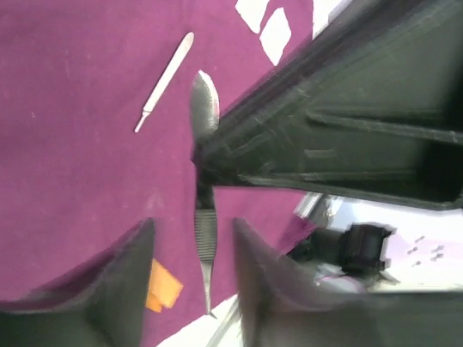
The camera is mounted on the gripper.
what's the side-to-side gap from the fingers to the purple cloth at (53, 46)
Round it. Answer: Left: 10cm.
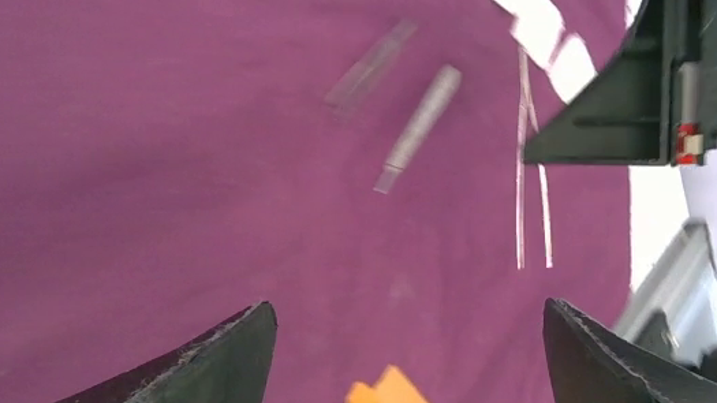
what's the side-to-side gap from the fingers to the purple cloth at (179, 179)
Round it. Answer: Left: 12cm.
